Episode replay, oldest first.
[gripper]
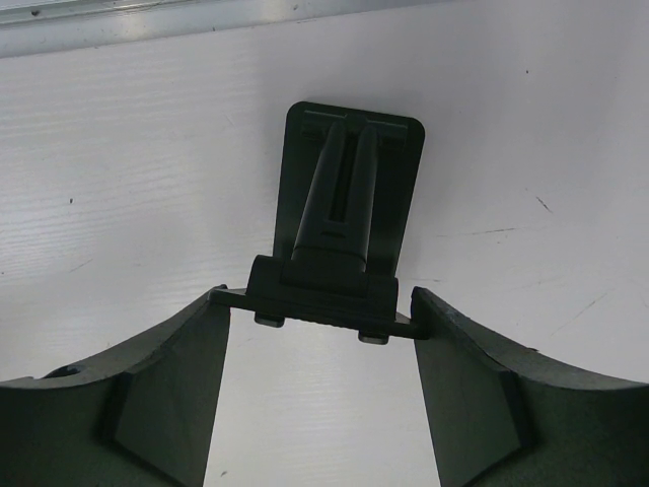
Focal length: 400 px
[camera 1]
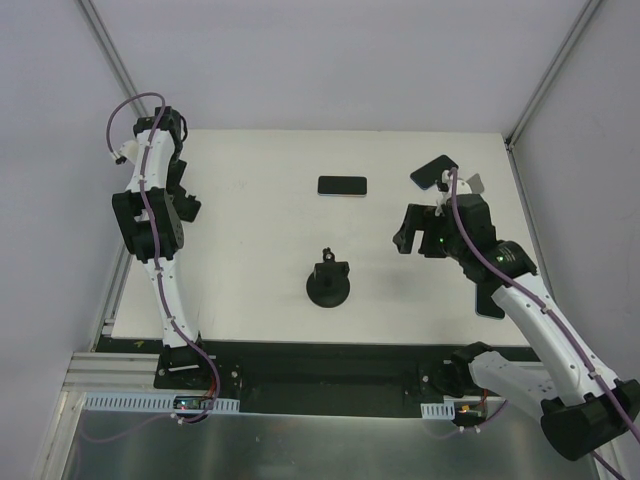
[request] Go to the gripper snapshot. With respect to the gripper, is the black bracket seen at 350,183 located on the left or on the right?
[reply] The black bracket seen at 350,183? right.
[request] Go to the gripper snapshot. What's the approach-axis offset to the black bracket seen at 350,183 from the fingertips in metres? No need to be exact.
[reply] Roughly 0.04 m.
